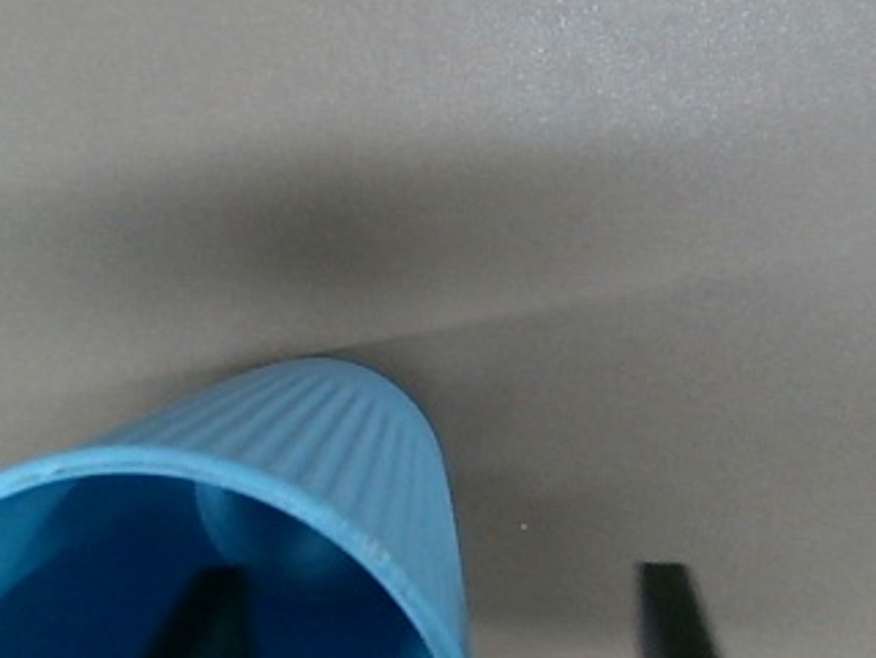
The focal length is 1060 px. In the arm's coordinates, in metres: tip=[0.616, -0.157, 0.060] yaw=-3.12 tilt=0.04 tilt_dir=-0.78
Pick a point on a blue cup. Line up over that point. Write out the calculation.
Blue cup: at (17, 604)
Where the gripper would land: (463, 498)
Offset right in the picture ≈ -0.068 m
Offset up in the picture ≈ 0.000 m
Picture right, in the arm's axes = (cos(yaw), sin(yaw)) = (cos(-3.12), sin(-3.12)) = (-1.000, -0.022)
Picture up, in the arm's axes = (-sin(yaw), cos(yaw)) = (0.022, -1.000)
Move = offset right × picture right + offset up × picture up = -0.068 × (-1.000, -0.022) + 0.000 × (0.022, -1.000) = (0.068, 0.001) m
Goal = tip + move = (0.616, -0.157) + (0.068, 0.001) = (0.684, -0.156) m
Distance to move = √(0.068² + 0.001²) = 0.068 m
Lined up before moving (within 0.02 m)? 0.068 ≥ 0.02, so no
